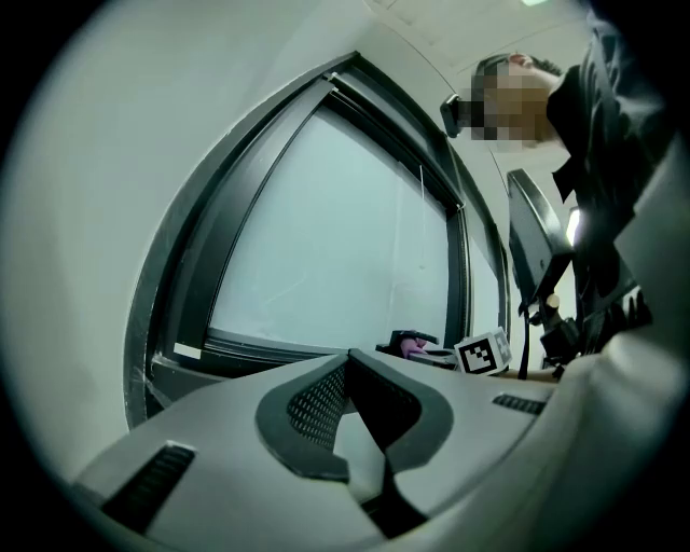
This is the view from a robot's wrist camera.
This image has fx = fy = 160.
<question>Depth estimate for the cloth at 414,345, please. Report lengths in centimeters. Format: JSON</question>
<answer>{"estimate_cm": 33.6}</answer>
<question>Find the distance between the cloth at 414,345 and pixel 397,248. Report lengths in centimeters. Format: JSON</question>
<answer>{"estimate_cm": 29.2}</answer>
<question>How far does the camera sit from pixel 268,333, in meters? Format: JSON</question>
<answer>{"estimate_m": 0.271}</answer>
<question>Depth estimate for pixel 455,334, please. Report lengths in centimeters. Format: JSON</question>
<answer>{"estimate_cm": 59.0}</answer>
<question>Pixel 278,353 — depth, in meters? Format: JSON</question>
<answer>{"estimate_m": 0.232}</answer>
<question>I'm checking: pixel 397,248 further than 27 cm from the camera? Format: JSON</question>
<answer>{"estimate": true}</answer>
